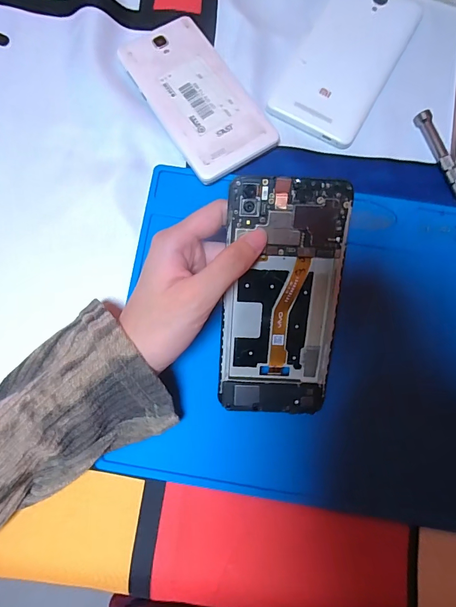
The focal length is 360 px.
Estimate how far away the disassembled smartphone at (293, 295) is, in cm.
22.6
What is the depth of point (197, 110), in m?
0.285
